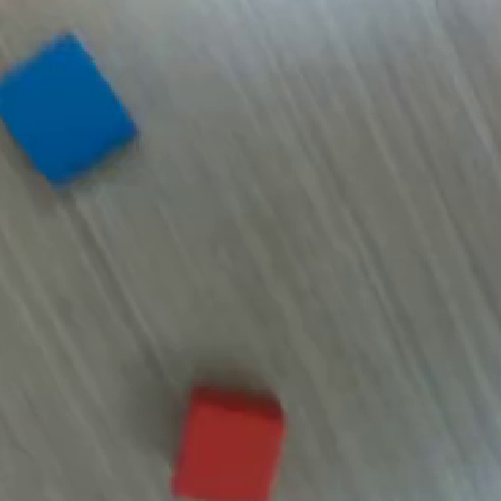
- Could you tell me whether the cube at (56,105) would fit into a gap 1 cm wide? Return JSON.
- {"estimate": false}
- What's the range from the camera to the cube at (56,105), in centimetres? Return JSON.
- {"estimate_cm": 22.8}
